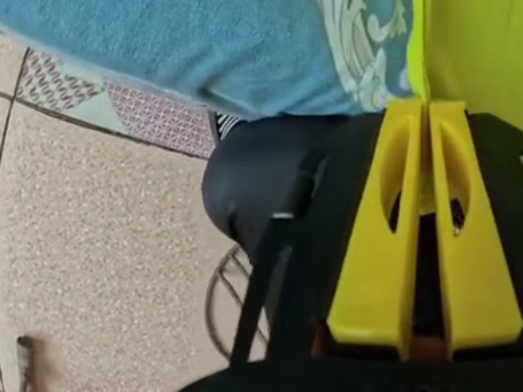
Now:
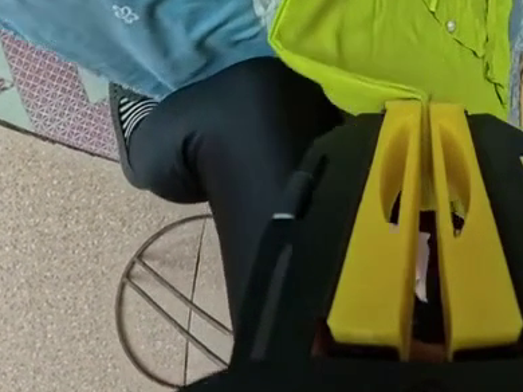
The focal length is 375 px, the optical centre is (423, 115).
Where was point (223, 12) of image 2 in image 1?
[295, 93]
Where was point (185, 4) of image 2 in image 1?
[246, 85]
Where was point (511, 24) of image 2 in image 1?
out of view
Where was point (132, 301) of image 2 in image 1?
[221, 293]
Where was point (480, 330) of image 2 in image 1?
on the gripper
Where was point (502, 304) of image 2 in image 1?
on the gripper
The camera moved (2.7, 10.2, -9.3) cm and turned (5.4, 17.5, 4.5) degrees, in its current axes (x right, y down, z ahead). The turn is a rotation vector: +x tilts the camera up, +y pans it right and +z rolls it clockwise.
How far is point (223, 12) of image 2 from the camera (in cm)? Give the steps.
Match in image 1: (295, 93)
Lens distortion: too large to triangulate
Depth by eye ~ 28.9 cm
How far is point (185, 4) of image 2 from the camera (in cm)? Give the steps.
Match in image 1: (246, 85)
Lens distortion: too large to triangulate
Depth by eye ~ 26.5 cm
